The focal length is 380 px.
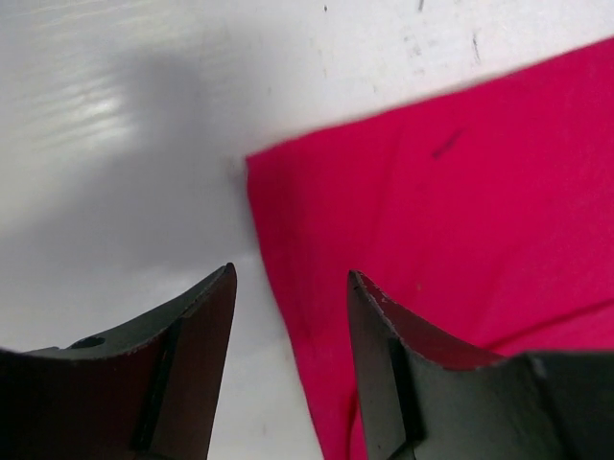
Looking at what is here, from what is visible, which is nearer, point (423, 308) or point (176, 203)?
point (176, 203)

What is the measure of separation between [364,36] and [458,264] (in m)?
0.146

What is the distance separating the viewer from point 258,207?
182mm

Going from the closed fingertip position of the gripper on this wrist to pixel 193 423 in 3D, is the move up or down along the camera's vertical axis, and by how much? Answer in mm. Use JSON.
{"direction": "down", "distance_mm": 32}

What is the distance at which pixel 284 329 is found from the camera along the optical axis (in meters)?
0.209

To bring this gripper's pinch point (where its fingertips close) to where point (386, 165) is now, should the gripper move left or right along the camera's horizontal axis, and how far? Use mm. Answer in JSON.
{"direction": "right", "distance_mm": 49}

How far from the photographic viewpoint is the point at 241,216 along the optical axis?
18.1 cm

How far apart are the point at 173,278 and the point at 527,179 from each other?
0.723 feet

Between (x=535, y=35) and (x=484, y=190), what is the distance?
0.089 meters

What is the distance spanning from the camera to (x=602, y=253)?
0.287 m

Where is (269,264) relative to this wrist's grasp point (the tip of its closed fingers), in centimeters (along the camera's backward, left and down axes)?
(-4.5, 1.3, -0.1)

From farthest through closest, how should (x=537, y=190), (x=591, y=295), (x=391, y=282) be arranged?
(x=591, y=295) → (x=537, y=190) → (x=391, y=282)

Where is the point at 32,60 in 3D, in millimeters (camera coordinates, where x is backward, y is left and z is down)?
(-135, 100, -63)

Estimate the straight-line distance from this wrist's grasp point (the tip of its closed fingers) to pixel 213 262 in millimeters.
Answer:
52

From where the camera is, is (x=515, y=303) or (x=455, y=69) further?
(x=515, y=303)

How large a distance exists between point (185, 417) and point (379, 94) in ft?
0.533

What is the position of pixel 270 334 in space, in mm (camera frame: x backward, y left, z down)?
(-207, 20, 57)

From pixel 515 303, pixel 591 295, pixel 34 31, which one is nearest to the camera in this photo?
pixel 34 31

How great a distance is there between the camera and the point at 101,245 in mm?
163

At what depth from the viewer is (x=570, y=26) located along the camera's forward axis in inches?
8.40

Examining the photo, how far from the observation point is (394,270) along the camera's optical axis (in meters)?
0.223

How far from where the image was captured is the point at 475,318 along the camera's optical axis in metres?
0.257

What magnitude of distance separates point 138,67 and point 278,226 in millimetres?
92

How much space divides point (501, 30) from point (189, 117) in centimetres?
17.0

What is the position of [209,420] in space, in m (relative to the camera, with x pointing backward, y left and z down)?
(-0.114, 0.029, 0.058)

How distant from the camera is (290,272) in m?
0.200

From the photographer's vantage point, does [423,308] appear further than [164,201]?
Yes
